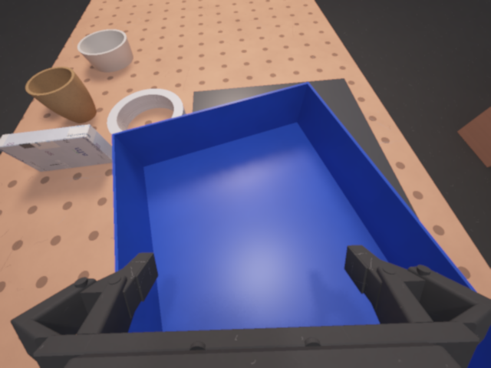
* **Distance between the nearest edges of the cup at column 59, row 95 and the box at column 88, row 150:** 2.0 in
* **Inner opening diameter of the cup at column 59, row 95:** 2.0 in
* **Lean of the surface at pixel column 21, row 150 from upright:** 0°
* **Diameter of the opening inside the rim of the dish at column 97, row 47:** 2.9 in
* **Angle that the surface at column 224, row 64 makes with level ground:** 0°
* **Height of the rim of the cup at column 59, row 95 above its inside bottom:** 2.0 in
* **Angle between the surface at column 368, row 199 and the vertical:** 0°
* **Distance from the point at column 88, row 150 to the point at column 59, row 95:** 3.3 in
